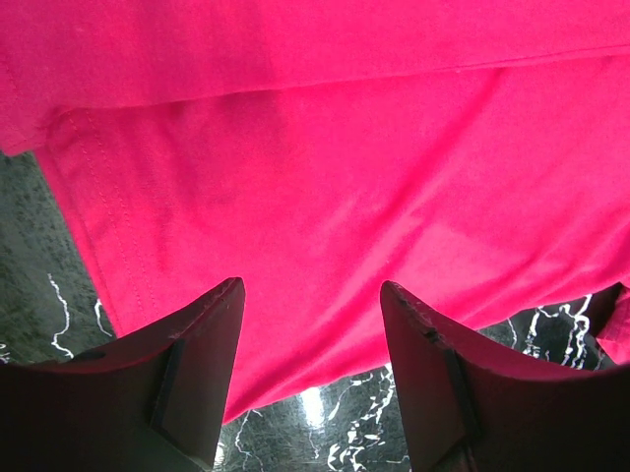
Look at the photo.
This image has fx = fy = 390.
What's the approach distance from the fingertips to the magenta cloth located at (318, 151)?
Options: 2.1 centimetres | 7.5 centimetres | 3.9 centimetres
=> 7.5 centimetres
